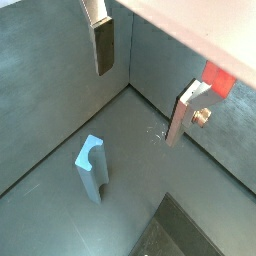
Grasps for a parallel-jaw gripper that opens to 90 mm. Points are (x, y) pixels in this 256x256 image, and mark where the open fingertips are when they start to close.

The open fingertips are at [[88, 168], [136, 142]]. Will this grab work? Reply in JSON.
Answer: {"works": false, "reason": "finger_hits_object"}

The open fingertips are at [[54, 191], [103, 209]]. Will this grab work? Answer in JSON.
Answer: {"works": false, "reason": "misses"}

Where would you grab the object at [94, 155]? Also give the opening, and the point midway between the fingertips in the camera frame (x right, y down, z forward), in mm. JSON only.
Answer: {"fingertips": [[70, 191], [112, 143]], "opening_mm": 82, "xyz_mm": [-47, 41, 233]}

